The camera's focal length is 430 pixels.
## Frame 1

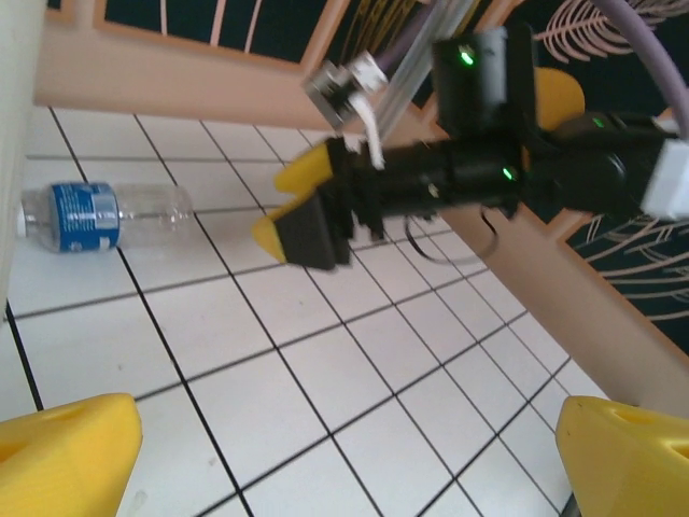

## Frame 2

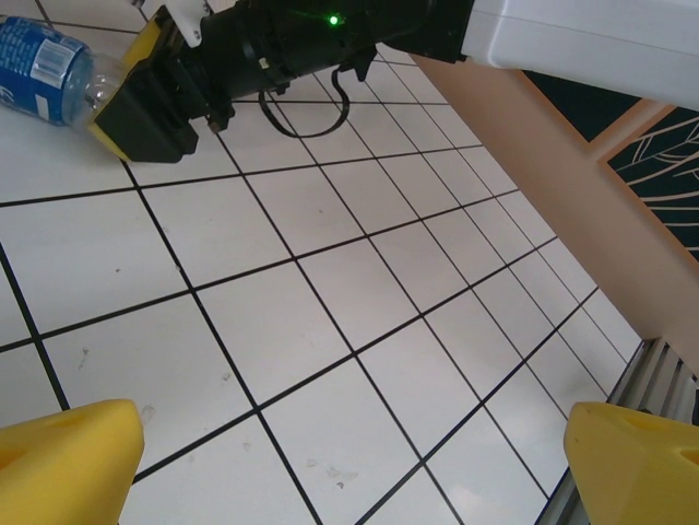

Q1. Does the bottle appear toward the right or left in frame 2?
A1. left

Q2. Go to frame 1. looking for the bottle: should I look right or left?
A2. left

